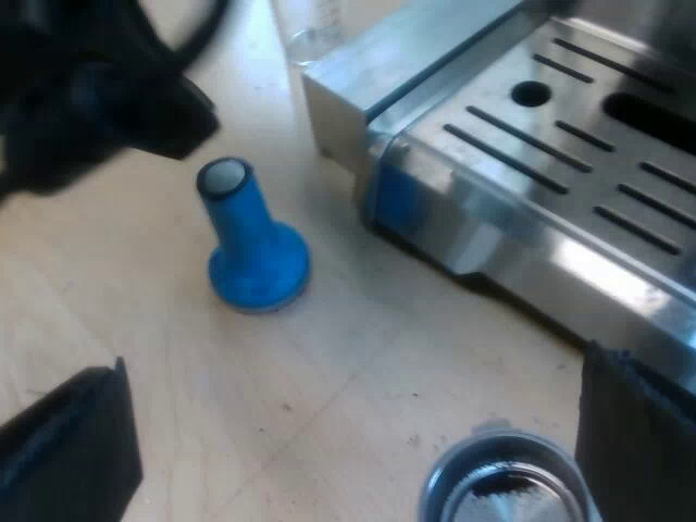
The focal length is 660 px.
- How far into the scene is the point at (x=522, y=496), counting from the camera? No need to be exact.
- Around 24 centimetres.
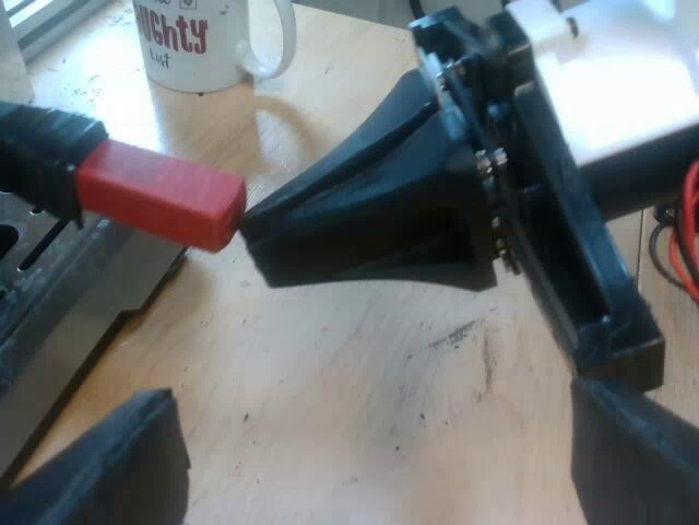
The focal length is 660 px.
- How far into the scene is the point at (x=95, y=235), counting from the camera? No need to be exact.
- Around 31 centimetres.
